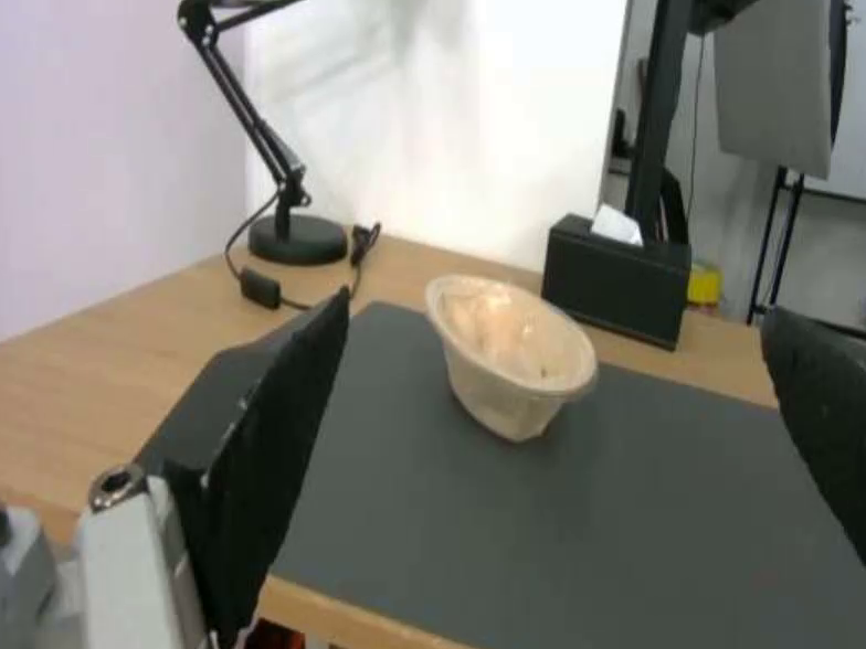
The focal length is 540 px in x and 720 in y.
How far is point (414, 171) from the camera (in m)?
0.958
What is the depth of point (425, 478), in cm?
43.3
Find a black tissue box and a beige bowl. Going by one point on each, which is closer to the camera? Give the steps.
Black tissue box: at (624, 288), depth ≈ 74.0 cm
Beige bowl: at (496, 374), depth ≈ 43.6 cm
Compare the depths: 43.6 < 74.0
Answer: beige bowl
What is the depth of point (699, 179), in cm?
316.7
